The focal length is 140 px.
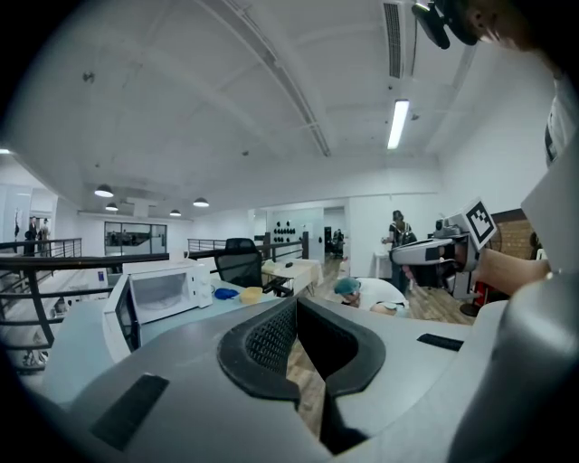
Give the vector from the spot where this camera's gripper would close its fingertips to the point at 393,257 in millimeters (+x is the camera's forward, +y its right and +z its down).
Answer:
(87, 160, -9)

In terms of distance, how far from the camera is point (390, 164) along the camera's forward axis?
291.7cm

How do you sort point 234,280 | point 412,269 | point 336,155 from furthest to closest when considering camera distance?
point 336,155
point 234,280
point 412,269

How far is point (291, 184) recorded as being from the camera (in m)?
4.004

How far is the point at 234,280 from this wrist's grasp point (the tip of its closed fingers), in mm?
1418

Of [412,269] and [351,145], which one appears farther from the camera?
[351,145]

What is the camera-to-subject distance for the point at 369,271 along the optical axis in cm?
314.4

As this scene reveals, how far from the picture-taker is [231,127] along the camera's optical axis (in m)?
2.479

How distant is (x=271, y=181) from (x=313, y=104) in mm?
2666

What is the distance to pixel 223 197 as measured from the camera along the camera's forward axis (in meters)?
5.018

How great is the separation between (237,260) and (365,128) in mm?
3637

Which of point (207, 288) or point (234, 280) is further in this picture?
point (234, 280)

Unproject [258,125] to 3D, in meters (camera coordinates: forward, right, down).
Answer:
(2.534, -0.769, -2.329)

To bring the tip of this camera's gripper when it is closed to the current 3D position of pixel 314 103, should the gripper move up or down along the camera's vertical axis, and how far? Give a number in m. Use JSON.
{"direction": "up", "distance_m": 2.251}

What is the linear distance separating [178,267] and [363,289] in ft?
4.818

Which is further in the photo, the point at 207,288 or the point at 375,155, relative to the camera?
the point at 375,155

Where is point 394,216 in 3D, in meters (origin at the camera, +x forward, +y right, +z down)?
(2.164, 1.856, -0.258)

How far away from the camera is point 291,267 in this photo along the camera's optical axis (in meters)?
1.823

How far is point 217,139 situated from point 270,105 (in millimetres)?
1635

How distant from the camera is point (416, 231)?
8.772ft

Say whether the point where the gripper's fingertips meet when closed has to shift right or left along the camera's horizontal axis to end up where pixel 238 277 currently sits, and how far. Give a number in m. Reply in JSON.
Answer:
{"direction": "left", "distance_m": 0.582}

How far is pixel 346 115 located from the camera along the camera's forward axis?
7.139 ft

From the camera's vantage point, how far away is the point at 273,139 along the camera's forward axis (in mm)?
3058

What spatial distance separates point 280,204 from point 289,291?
3.235 metres

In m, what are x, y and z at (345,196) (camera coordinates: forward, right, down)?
(3.427, 1.367, -0.898)

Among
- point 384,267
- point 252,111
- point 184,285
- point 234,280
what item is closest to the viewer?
point 184,285

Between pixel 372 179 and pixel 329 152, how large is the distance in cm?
136.1
